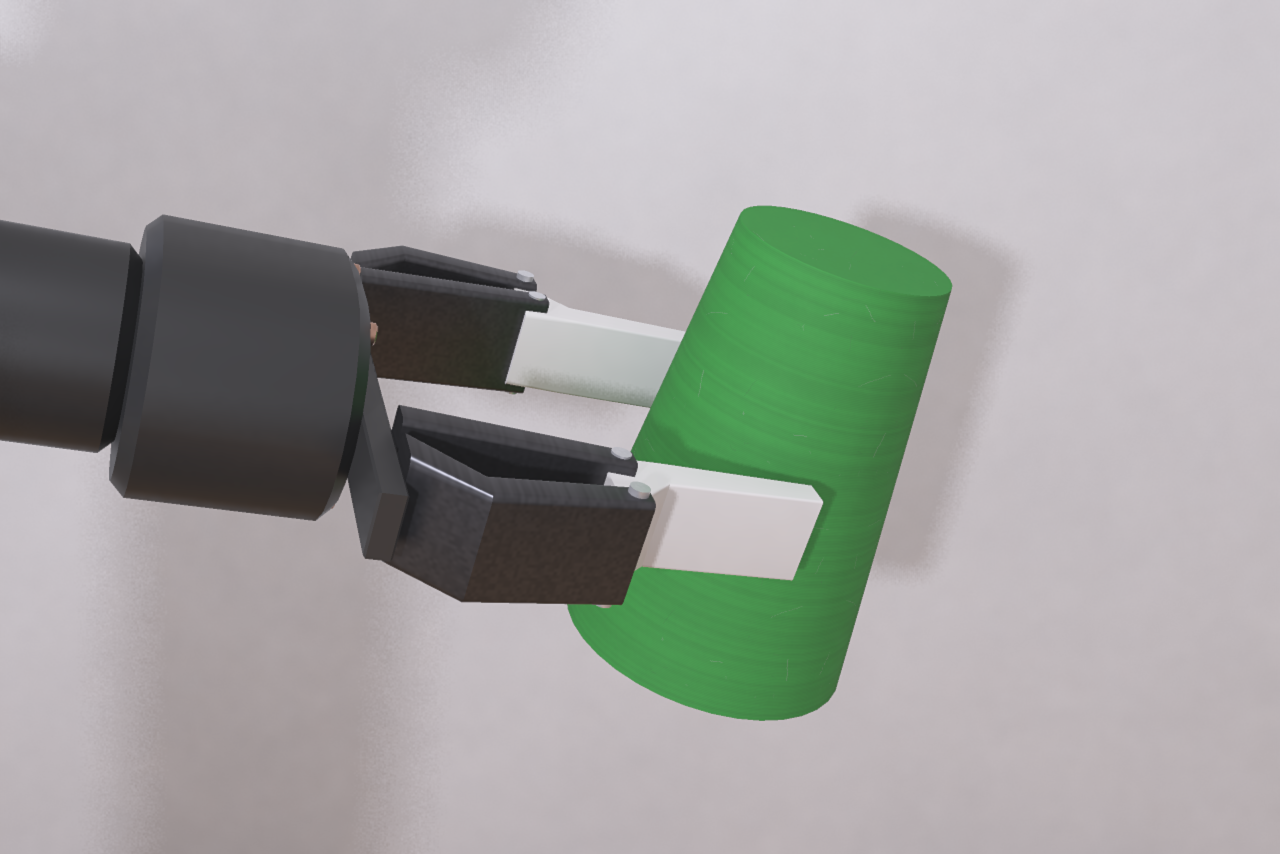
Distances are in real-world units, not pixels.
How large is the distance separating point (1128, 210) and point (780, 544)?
12.32 inches

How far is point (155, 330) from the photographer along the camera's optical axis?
0.954 ft

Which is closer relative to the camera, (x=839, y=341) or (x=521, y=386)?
(x=839, y=341)

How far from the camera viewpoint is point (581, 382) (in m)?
0.399

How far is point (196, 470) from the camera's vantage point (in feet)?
0.986

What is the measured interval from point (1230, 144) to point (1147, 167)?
3.2cm

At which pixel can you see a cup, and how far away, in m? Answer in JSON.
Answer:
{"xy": [789, 406], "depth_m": 0.342}

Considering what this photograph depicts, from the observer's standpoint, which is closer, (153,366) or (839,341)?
(153,366)

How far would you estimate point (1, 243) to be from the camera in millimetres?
297

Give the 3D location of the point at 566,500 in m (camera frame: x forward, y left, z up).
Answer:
(0.292, 0.014, -0.014)

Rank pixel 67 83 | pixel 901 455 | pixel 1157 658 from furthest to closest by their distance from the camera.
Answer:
1. pixel 1157 658
2. pixel 67 83
3. pixel 901 455

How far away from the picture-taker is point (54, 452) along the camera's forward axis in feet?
1.999

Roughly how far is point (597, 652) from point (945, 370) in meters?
0.279

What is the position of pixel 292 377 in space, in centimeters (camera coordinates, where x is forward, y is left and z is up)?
(30.0, 7.0, 1.0)

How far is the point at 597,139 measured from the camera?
0.564 m

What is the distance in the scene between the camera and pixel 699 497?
0.321 metres

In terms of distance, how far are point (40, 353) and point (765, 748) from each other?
449 mm

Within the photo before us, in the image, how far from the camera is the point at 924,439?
2.022ft
